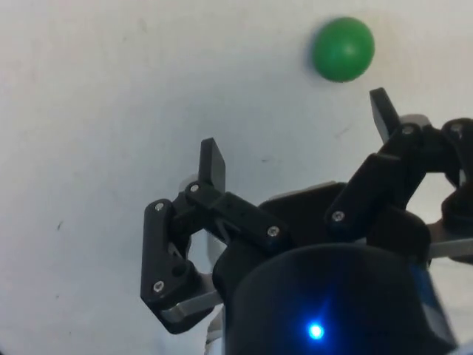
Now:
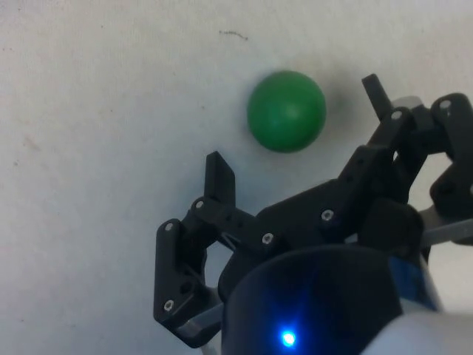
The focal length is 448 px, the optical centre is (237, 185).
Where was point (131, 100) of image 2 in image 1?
[228, 12]
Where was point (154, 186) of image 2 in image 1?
[220, 88]
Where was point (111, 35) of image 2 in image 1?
out of view
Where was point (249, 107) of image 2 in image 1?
[316, 40]
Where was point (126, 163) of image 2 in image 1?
[206, 62]
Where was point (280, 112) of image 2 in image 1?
[340, 47]
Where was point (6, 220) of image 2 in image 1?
[100, 84]
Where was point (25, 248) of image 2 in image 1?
[105, 112]
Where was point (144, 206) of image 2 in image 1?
[207, 103]
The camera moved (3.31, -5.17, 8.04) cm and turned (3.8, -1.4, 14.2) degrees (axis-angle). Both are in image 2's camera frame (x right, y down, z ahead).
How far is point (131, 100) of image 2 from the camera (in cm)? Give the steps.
Same point in image 1: (228, 12)
Lens distortion: small
With the camera's turn undone = (228, 12) rotated by (-3.8, 1.4, -14.2) degrees = (201, 51)
Shift in x = 201 - 131 = 70 px
Pixels from centre = 201 - 237 = -36 px
Depth = (focal length * move right - pixels from centre * move ahead) / shift = (448 * 3.31 - (-36) * 8.04) / 70 = (1482.88 - (-289.44)) / 70 = 1772.32 / 70 = 25.3 cm
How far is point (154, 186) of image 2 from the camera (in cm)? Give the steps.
Same point in image 1: (220, 88)
Lens distortion: small
With the camera's turn undone = (220, 88) rotated by (-3.8, 1.4, -14.2) degrees = (212, 124)
Shift in y = 124 - 186 = -62 px
Pixels from centre = 124 - 185 = -61 px
Depth = (focal length * move down - pixels from centre * move ahead) / shift = (448 * (-5.17) - (-61) * 8.04) / (-62) = (-2316.16 - (-490.44)) / (-62) = -1825.72 / (-62) = 29.4 cm
